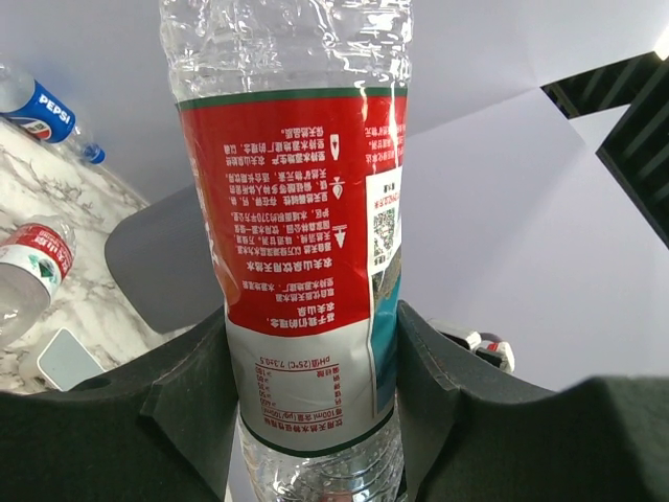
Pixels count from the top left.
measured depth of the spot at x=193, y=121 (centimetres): 8.8
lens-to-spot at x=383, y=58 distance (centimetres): 8.8
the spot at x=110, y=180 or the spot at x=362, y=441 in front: spot at x=362, y=441
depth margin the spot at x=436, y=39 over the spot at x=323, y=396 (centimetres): 61.3
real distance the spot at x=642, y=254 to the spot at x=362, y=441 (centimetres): 88.0
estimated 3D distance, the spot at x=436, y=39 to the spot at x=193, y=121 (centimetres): 75.2
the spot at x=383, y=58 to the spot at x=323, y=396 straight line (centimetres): 8.2
